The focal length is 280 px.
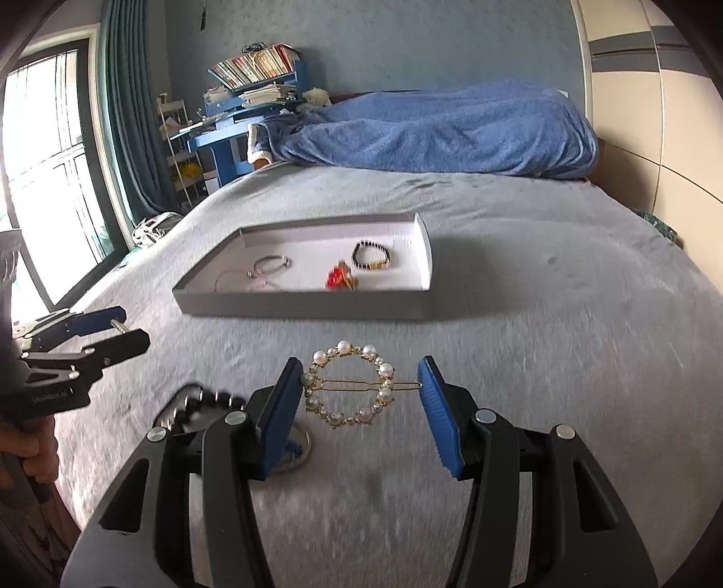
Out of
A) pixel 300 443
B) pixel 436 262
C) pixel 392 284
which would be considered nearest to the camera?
pixel 300 443

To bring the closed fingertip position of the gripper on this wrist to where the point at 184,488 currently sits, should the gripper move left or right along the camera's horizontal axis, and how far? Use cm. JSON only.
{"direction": "left", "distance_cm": 5.0}

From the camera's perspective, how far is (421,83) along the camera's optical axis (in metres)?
1.309

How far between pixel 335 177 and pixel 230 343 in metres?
0.690

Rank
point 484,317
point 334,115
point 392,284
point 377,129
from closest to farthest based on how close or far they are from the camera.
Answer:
point 484,317 < point 392,284 < point 377,129 < point 334,115

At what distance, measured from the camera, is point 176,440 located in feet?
0.210

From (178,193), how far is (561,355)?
2.438 meters

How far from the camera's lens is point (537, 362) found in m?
0.194

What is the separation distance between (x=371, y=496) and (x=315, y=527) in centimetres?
3.8

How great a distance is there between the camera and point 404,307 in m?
0.245

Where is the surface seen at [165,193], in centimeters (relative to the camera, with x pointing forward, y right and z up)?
(167.1, -148.9, 80.0)

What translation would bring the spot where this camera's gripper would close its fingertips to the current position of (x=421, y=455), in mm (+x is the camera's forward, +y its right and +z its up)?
(22, 39, -62)

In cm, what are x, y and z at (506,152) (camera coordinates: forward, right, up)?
(74.4, 49.7, 48.5)

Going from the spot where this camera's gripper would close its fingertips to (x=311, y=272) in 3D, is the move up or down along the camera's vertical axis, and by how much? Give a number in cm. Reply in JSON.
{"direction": "up", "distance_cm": 6.7}

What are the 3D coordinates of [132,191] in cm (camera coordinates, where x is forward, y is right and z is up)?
(135.6, -157.4, 73.9)

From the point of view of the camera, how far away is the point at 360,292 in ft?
0.789

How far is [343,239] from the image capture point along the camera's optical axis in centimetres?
41.2

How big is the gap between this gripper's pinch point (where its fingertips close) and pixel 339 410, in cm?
7.3

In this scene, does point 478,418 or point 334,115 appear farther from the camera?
point 334,115

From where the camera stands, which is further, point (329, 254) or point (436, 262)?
point (329, 254)

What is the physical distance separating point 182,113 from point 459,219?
2.391 meters

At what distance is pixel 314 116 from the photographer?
1142 millimetres

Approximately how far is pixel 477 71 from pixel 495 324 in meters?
1.787

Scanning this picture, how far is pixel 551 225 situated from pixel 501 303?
30.1cm

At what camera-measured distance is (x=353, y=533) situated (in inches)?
4.43

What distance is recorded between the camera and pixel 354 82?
138.8cm
